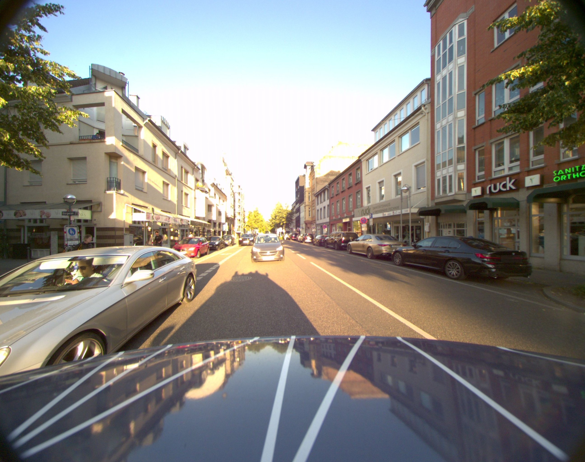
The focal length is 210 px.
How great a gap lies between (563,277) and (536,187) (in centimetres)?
342

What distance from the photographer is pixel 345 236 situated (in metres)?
18.1

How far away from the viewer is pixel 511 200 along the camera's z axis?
8859 mm

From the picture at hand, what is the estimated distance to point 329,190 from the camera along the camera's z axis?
34.5m

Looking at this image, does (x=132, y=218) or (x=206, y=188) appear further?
(x=206, y=188)

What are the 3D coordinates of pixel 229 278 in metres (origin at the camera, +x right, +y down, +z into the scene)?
(-2.38, 1.68, 7.66)

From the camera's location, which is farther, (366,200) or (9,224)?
(366,200)

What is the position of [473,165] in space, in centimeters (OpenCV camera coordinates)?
(922, -345, 1054)

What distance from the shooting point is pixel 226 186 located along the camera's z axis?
4938 centimetres

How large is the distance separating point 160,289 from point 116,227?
12.9 m

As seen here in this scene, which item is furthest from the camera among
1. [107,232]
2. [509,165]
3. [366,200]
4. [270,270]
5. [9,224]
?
[366,200]

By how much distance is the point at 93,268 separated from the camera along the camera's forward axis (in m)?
2.93

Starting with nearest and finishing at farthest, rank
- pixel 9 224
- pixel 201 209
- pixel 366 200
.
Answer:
pixel 9 224 < pixel 366 200 < pixel 201 209

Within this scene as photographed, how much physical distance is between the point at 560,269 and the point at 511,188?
138 inches

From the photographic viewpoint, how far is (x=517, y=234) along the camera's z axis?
8.80 metres

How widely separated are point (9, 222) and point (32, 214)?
4.27 m

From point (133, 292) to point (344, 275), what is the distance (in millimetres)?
6439

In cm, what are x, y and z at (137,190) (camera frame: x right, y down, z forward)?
(-1166, -316, 1529)

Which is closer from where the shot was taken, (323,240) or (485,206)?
(485,206)

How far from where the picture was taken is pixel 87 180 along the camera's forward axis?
1286cm

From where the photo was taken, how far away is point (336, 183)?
3148 cm

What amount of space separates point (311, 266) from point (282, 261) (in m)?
1.66

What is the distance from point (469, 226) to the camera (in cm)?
1072
